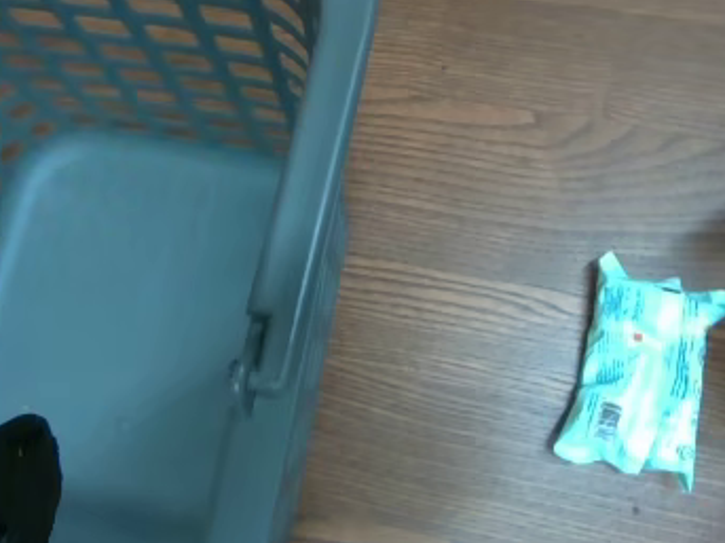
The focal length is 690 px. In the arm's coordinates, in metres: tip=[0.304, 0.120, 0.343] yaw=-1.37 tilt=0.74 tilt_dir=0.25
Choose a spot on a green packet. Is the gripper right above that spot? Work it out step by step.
Green packet: at (630, 425)
Where the gripper would land: (433, 421)
Error right in the image ≈ 0.116 m
Error up in the image ≈ -0.001 m
Image right, in the arm's axes = (cos(yaw), sin(yaw)) = (cos(-1.37), sin(-1.37)) = (0.199, -0.980)
Image up, in the arm's axes = (-sin(yaw), cos(yaw)) = (0.980, 0.199)
Move = error right * image right + error up * image up = 0.116 * (0.199, -0.980) + (-0.001) * (0.980, 0.199) = (0.022, -0.114) m
Target = tip + move = (0.304, 0.120) + (0.022, -0.114) = (0.326, 0.006) m
Length of the move = sqrt(0.022^2 + (-0.114)^2) = 0.116 m
Lined up (within 0.02 m)? 0.116 >= 0.02, so no
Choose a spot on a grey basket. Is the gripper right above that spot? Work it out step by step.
Grey basket: at (53, 13)
Where the gripper would land: (433, 421)
Error right in the image ≈ -0.175 m
Error up in the image ≈ 0.183 m
Image right, in the arm's axes = (cos(yaw), sin(yaw)) = (cos(-1.37), sin(-1.37)) = (0.199, -0.980)
Image up, in the arm's axes = (-sin(yaw), cos(yaw)) = (0.980, 0.199)
Move = error right * image right + error up * image up = -0.175 * (0.199, -0.980) + 0.183 * (0.980, 0.199) = (0.145, 0.208) m
Target = tip + move = (0.304, 0.120) + (0.145, 0.208) = (0.449, 0.328) m
Length of the move = sqrt(0.145^2 + 0.208^2) = 0.254 m
Lined up (within 0.02 m)? 0.254 >= 0.02, so no
